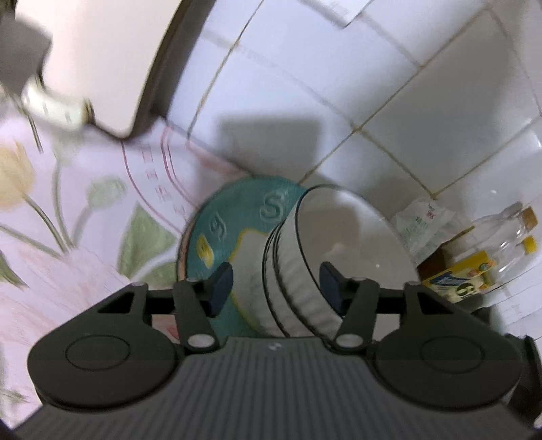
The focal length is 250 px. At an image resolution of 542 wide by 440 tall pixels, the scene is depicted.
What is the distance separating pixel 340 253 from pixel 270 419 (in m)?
0.176

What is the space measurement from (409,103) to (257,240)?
211 millimetres

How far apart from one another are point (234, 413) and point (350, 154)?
285 mm

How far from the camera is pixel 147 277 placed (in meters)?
0.196

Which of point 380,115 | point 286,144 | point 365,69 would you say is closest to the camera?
point 365,69

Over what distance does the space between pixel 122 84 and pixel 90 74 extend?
4.3 centimetres

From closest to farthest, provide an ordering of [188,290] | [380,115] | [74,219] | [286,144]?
[188,290]
[74,219]
[380,115]
[286,144]

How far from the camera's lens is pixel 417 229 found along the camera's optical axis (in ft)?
1.024

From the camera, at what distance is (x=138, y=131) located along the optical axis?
23.4 cm

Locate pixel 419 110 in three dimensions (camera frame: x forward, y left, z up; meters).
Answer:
(0.218, -0.150, 0.106)

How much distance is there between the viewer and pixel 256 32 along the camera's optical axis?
7.37 inches

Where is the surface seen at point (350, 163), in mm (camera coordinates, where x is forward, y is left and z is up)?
(294, -91, 59)

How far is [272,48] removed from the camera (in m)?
0.198

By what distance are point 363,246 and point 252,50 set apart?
206 mm

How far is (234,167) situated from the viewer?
0.310 metres

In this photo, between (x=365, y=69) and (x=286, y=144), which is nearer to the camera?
(x=365, y=69)

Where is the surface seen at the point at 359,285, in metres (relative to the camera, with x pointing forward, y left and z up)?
(0.095, -0.034, -0.029)

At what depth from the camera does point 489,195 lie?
0.274 meters

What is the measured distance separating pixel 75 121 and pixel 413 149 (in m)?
0.373

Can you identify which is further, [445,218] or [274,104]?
[445,218]

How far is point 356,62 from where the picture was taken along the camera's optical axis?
19.6cm

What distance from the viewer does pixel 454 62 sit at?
0.163m

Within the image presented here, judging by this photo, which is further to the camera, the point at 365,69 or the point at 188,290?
the point at 365,69
